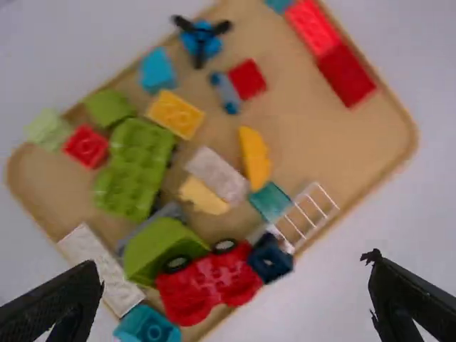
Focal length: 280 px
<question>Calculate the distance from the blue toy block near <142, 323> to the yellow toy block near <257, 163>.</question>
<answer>Straight line: 19.0 cm.</answer>
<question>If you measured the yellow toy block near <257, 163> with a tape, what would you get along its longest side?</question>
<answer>Probably 6.1 cm.</answer>
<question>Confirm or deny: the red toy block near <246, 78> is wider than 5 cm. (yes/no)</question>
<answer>no</answer>
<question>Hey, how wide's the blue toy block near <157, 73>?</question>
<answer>It measures about 3.3 cm.</answer>
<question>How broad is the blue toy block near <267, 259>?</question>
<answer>roughly 3.8 cm</answer>
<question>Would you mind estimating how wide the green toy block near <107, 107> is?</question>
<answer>3.7 cm, roughly.</answer>
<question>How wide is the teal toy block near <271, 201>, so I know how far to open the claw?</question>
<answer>Approximately 3.2 cm.</answer>
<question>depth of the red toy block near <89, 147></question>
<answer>26.7 cm or so.</answer>
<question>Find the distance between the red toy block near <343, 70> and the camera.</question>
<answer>Close to 29.6 cm.</answer>
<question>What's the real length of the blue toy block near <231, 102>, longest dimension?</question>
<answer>Approximately 4.7 cm.</answer>
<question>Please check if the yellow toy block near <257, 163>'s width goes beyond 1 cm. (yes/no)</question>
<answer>yes</answer>
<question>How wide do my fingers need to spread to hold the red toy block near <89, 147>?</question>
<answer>I'd say 3.6 cm.</answer>
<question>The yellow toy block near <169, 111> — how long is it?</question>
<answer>I'd put the yellow toy block near <169, 111> at 4.9 cm.</answer>
